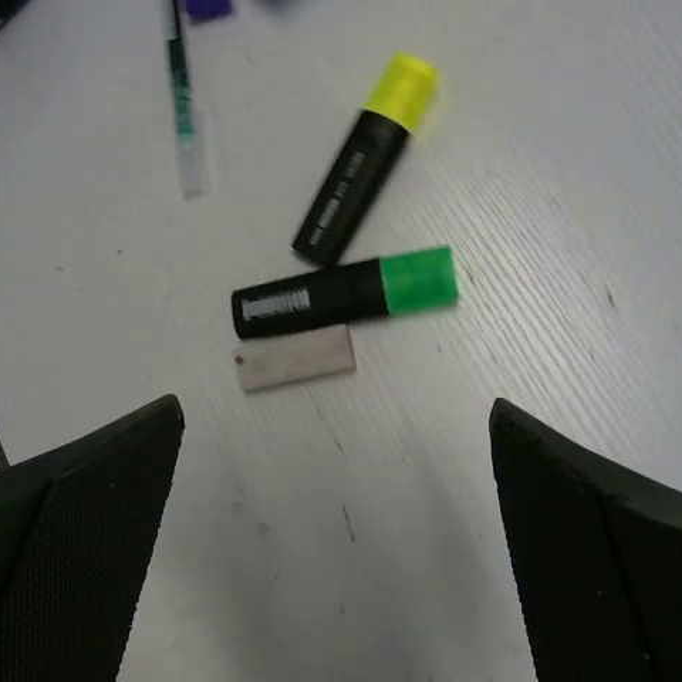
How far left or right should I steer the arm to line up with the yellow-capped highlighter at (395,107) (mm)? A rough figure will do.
Right by 23 mm
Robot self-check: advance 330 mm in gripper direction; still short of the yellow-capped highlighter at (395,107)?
No
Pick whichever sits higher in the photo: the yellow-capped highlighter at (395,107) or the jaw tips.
The yellow-capped highlighter at (395,107)
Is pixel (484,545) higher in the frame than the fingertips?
No
